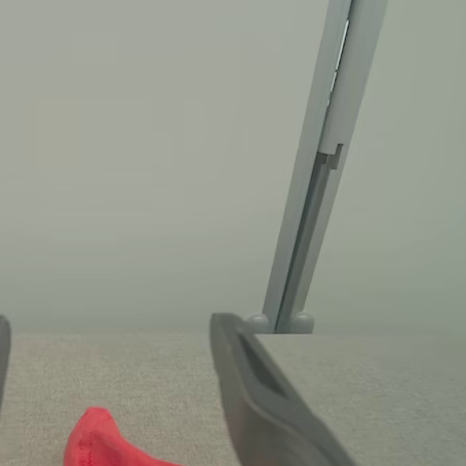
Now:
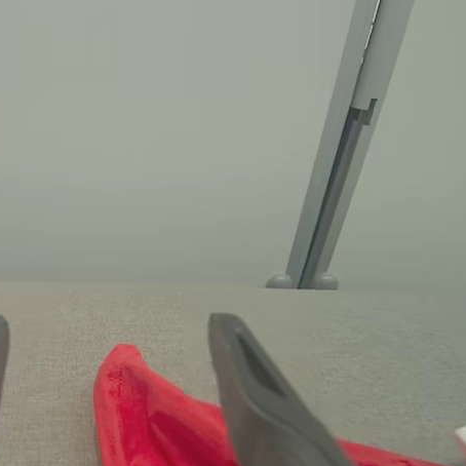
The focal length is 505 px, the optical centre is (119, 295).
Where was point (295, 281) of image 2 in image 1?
[271, 324]
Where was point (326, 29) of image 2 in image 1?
[292, 79]
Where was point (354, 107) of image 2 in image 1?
[321, 151]
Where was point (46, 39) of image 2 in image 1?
[19, 91]
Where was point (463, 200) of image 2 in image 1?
[431, 239]
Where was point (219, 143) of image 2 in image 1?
[192, 188]
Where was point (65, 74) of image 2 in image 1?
[38, 124]
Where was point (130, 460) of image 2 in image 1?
out of view
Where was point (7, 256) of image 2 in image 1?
out of view
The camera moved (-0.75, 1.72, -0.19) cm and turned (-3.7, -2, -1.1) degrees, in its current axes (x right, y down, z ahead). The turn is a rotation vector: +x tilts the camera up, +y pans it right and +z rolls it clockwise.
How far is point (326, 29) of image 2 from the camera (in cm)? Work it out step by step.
In image 1: (292, 79)
Lens distortion: too large to triangulate
Depth ≈ 61.6 cm
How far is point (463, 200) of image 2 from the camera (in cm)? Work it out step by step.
In image 1: (431, 239)
Lens distortion: too large to triangulate
Depth ≈ 74.7 cm
